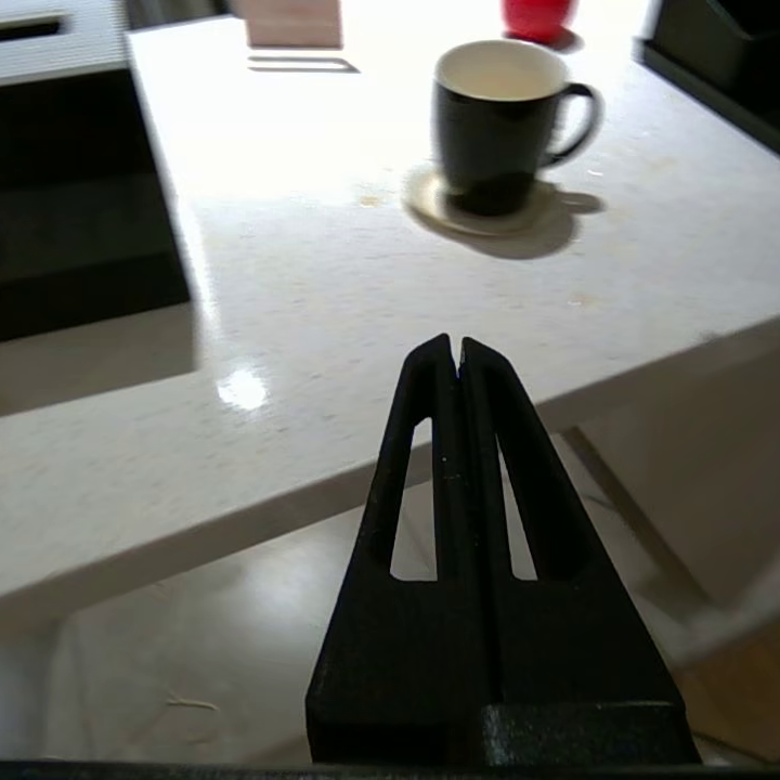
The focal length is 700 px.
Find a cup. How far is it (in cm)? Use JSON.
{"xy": [498, 129], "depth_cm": 45.8}
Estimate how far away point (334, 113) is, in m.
0.63
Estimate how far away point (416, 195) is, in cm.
54.1
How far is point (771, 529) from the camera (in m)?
1.00
